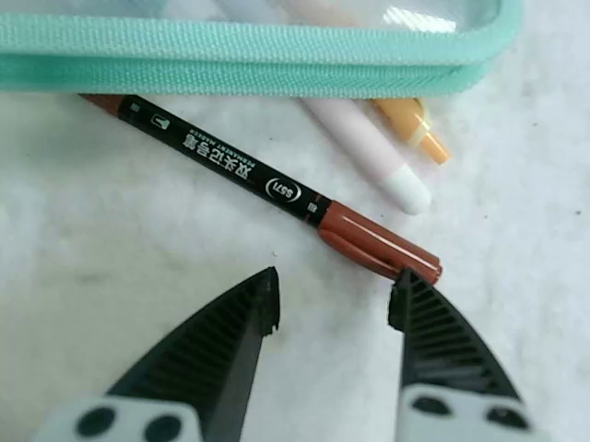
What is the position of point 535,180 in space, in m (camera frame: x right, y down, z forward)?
(0.078, -0.014, 0.141)

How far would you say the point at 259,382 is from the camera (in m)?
0.132

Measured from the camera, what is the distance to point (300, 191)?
0.429 feet

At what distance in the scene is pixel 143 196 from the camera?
0.139m

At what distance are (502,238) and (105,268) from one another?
131 mm

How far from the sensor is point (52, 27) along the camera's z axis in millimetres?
102

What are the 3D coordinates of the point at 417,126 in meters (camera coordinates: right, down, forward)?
(0.037, -0.031, 0.136)

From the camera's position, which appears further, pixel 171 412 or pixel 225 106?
pixel 225 106

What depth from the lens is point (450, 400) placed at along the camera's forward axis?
0.236 feet

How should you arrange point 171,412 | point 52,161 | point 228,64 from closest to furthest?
1. point 171,412
2. point 228,64
3. point 52,161

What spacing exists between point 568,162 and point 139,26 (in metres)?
0.140

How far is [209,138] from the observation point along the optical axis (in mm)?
134

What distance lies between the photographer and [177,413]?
2.78 inches

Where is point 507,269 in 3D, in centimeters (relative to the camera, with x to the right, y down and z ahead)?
(6.7, 1.6, 13.8)

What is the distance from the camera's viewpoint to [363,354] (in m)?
0.134

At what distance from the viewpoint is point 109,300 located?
0.135 m

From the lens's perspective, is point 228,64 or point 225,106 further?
point 225,106

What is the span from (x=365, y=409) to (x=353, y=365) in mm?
14

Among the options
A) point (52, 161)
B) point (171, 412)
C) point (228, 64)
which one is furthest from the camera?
point (52, 161)

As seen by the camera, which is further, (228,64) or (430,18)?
(430,18)

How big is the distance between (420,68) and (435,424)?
9.7cm

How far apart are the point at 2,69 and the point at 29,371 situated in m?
0.092

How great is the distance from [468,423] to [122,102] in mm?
131
